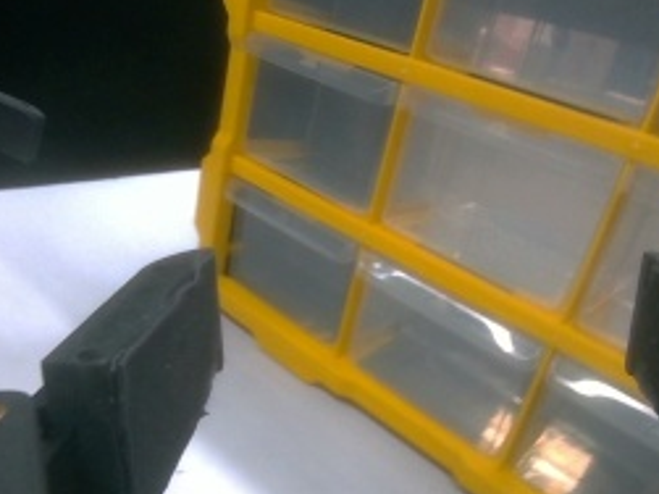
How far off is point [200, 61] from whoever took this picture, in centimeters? roughly 63.6 cm
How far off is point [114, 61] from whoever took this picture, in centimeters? roughly 57.3 cm
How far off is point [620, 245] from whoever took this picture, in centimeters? roughly 24.7 cm
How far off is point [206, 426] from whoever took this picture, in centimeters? roughly 32.8 cm
